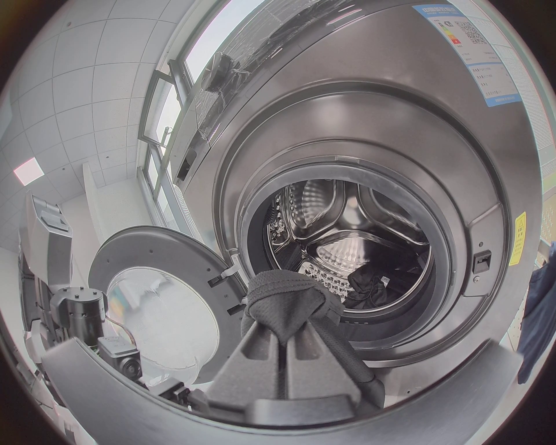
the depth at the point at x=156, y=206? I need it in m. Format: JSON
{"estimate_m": 2.933}

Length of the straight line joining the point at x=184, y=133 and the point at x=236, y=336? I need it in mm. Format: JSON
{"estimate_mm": 447}

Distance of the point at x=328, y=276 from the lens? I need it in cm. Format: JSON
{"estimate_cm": 49.4}

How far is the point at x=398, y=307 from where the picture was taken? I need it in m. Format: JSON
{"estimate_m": 0.196}

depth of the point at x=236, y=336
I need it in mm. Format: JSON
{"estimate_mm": 285}

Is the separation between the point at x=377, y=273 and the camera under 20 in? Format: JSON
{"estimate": true}

